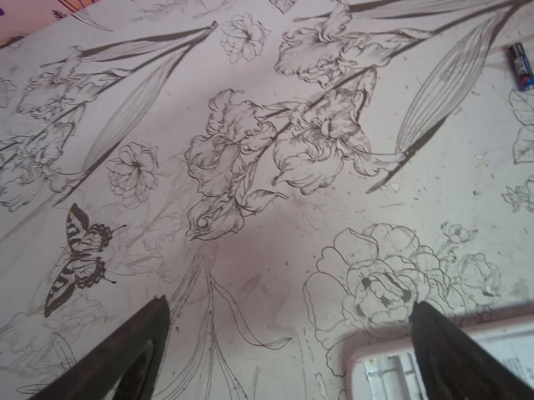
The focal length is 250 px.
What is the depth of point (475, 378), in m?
0.06
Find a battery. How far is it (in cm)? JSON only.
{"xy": [526, 77], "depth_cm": 21.0}
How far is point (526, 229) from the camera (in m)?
0.18
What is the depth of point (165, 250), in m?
0.22
